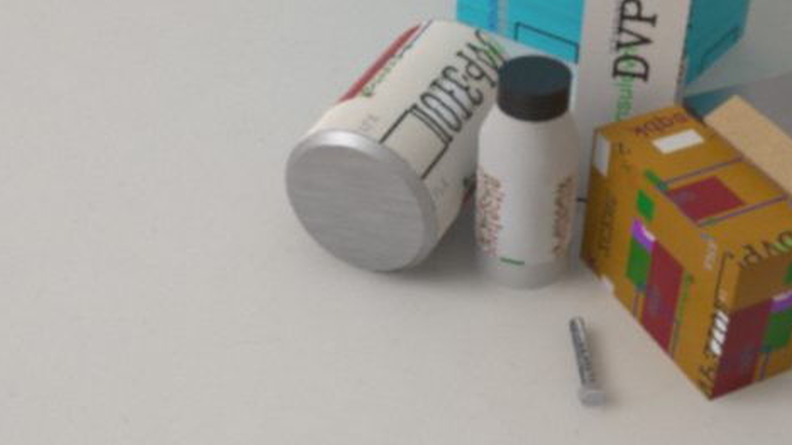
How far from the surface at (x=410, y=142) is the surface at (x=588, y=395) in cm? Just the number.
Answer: 12.6
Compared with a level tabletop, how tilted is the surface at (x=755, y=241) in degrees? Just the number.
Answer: 0
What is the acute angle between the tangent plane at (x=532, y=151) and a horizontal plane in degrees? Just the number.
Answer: 67
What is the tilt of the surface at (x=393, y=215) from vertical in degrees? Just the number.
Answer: 0
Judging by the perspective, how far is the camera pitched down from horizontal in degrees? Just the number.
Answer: 39
